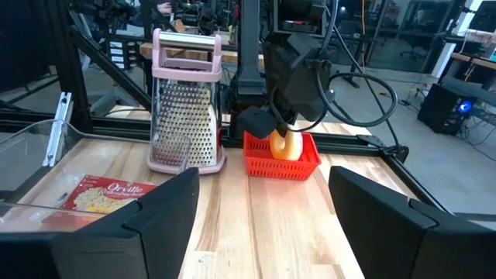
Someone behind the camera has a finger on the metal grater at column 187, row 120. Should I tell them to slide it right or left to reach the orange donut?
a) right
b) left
a)

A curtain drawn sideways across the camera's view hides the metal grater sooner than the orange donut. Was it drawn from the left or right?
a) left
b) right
a)

